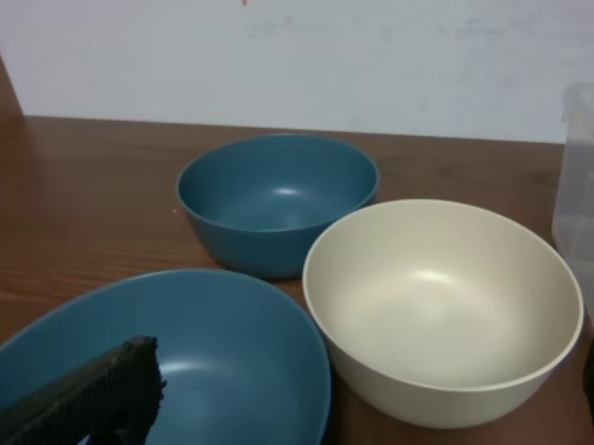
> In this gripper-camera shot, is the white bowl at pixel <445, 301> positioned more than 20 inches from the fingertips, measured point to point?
no
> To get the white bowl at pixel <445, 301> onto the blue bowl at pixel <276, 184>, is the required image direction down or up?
up
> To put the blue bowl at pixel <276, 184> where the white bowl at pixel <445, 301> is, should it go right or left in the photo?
right
